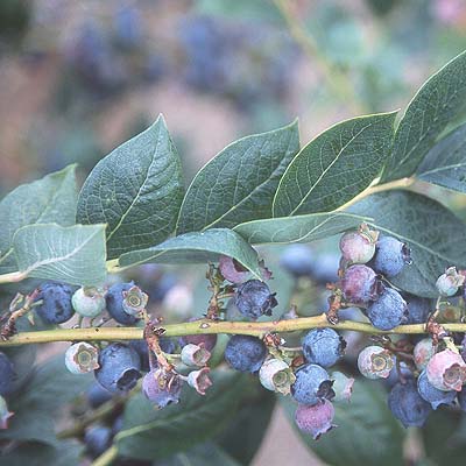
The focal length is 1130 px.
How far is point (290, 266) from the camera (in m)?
0.416
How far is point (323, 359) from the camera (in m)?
0.296
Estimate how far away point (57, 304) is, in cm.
31.2
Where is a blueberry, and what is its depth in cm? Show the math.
Location: (118, 368)
Opposite edges: (115, 393), (120, 343)
Span in pixels = sqrt((120 - 115)^2 + (393 - 343)^2) = 50 px
Physical span: about 1.3 cm
Distance from the camera = focal length * physical span / span in pixels = 1130 * 1.3 / 50 = 29.4 cm
